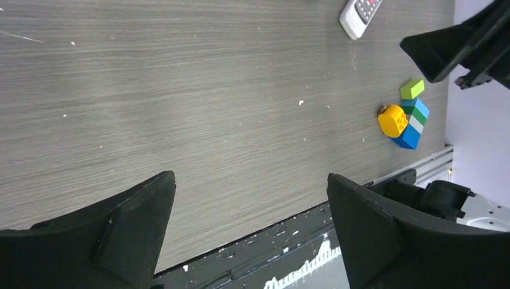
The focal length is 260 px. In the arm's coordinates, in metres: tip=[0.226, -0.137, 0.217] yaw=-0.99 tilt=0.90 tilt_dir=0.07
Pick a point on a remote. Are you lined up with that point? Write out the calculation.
Remote: pixel (356, 15)
Where the gripper would land, going straight down: (166, 143)
Offset right in the image ≈ 0.317 m
Offset up in the image ≈ 0.203 m
Image right, in the arm's axes = (cos(yaw), sin(yaw)) = (cos(-0.99), sin(-0.99)) = (0.549, -0.836)
Image up, in the arm's axes = (-sin(yaw), cos(yaw)) = (0.836, 0.549)
Move = offset right × image right + offset up × image up = 0.317 × (0.549, -0.836) + 0.203 × (0.836, 0.549) = (0.344, -0.154) m
New position = tip + move = (0.226, -0.137) + (0.344, -0.154) = (0.570, -0.291) m
Length of the move = √(0.344² + (-0.154)²) = 0.377 m
Lined up (within 0.02 m)? 0.377 ≥ 0.02, so no
